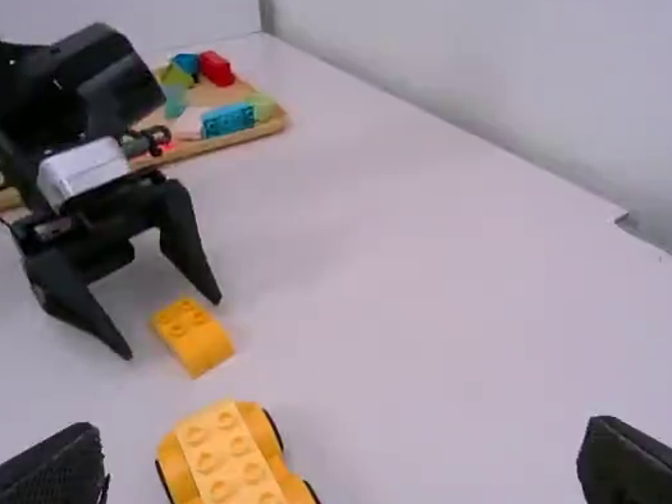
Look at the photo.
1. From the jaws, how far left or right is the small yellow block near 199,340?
Left: 9.2 cm
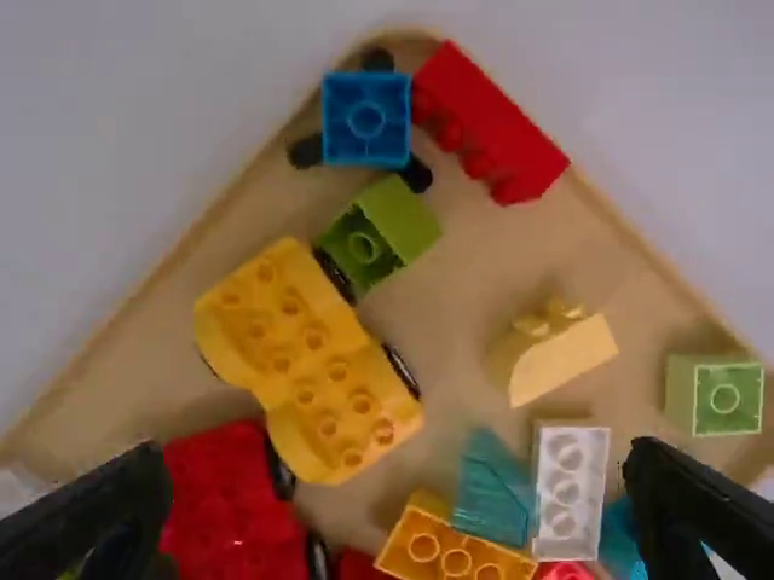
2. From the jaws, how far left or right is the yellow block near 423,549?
Right: 1.1 cm
